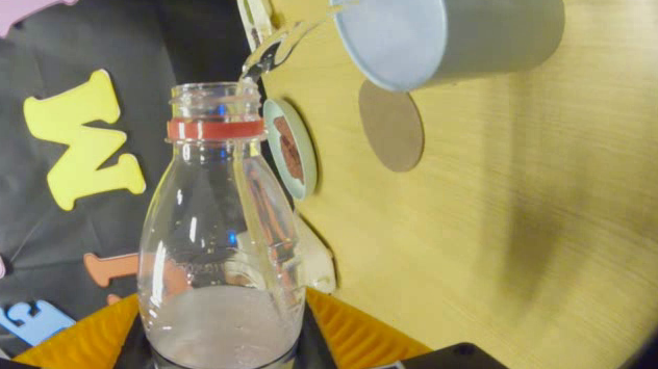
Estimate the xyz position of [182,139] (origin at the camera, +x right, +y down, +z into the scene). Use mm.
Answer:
(-43, -15, 93)

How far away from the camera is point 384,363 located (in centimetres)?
9.1

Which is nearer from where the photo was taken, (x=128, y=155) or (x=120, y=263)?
(x=128, y=155)

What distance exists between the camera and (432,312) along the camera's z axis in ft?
1.015

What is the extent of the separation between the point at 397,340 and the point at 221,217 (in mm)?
76

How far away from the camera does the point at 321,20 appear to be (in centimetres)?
30.8

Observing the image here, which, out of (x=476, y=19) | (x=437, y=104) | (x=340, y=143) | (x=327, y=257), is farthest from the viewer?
(x=327, y=257)

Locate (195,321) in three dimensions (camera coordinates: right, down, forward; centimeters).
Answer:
(-3.8, 5.0, 9.3)

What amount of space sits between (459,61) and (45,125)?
0.927 meters

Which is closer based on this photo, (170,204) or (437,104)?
(170,204)

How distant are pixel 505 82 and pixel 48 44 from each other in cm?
93.3

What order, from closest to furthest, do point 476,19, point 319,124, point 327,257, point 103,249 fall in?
1. point 476,19
2. point 319,124
3. point 327,257
4. point 103,249

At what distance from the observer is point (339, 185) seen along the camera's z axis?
48.3 centimetres

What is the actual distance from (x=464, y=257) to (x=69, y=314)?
3.879 feet

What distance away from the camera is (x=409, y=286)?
0.353m

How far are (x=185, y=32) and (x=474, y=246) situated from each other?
747 mm

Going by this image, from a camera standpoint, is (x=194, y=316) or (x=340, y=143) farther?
(x=340, y=143)

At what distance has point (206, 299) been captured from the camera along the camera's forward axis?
0.093m

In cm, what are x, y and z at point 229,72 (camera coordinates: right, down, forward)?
(-21.4, -29.3, 70.8)

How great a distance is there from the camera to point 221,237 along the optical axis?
0.094m

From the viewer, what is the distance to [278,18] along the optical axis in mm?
435

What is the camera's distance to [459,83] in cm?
19.1

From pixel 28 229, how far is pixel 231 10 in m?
0.909
